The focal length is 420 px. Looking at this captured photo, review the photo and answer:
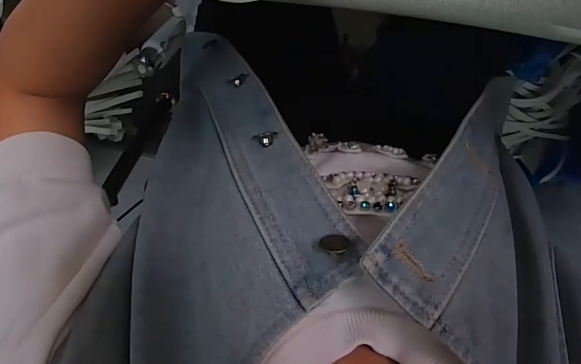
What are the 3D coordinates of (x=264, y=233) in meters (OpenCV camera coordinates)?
(-0.015, 0.028, 0.226)

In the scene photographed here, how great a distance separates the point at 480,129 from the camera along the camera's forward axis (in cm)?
26.4

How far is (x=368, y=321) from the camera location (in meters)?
0.23

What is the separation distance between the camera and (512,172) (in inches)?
11.18

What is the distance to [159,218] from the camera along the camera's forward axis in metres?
0.24

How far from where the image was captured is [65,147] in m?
0.24

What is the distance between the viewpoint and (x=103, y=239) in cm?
22.0

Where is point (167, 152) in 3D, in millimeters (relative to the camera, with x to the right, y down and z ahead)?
(-89, -18, 295)

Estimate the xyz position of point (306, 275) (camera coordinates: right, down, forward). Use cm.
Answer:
(0.7, 4.8, 21.3)

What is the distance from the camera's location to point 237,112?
12.05 inches

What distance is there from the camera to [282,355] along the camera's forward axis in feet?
0.67

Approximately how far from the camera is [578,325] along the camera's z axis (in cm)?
18.9
